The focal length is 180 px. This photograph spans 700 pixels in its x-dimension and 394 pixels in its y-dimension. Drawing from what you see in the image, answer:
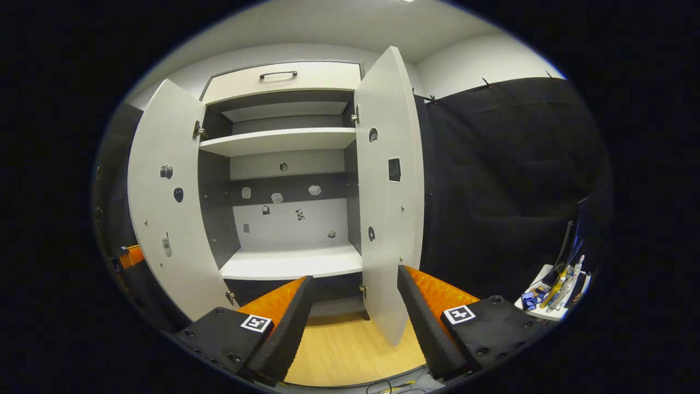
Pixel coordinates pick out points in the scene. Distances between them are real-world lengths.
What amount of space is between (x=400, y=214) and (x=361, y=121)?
0.30m

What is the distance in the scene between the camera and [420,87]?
1251 mm

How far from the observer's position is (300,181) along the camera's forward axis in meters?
0.73

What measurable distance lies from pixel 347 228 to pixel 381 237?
478 millimetres

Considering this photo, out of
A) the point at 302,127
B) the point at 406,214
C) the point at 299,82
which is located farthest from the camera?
the point at 302,127

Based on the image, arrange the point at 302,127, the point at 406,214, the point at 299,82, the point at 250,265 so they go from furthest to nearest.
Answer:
the point at 302,127 > the point at 250,265 > the point at 299,82 > the point at 406,214

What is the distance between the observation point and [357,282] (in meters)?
0.69

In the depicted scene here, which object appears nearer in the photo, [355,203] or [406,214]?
[406,214]

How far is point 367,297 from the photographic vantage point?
0.50 metres

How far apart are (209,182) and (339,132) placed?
46.0cm

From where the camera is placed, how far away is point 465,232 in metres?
1.03

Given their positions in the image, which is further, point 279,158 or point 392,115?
point 279,158

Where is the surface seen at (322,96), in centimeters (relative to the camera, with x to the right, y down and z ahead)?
(-9.2, -37.7, 46.2)

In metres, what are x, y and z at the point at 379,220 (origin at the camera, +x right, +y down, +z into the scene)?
(0.060, 0.046, 0.372)

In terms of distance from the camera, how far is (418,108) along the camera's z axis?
3.572 feet

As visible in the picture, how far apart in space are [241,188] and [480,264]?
150.9 cm

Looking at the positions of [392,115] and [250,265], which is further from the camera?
[250,265]

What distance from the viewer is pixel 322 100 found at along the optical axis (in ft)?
1.63

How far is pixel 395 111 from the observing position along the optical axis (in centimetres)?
25.2

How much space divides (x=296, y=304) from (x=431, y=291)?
0.09 meters

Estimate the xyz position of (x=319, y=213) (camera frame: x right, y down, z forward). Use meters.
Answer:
(-0.142, 0.063, 0.778)

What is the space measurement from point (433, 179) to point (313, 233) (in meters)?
0.93

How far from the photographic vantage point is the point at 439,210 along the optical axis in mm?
1224
